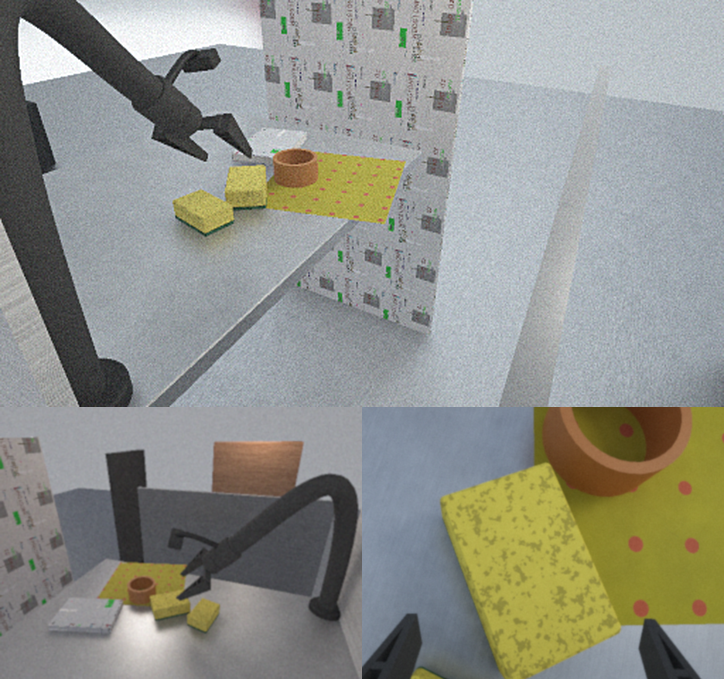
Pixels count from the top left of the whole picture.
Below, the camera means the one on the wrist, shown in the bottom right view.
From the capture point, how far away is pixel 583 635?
20.9 cm

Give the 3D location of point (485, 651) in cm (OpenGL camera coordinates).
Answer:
(-3.7, -6.7, -23.4)

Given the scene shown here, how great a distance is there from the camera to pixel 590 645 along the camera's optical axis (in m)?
0.209

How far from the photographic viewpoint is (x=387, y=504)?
0.774 ft

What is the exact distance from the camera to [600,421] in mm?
282

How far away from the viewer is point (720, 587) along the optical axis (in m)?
0.279

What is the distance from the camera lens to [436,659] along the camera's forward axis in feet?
0.745

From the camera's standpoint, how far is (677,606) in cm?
26.9

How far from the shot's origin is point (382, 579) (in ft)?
0.747

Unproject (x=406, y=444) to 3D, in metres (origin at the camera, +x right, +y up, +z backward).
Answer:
(-0.094, 0.068, -0.245)

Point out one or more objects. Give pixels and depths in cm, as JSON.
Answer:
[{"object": "sponge", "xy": [528, 571], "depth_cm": 20.8}]

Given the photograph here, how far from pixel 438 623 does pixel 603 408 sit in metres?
0.199
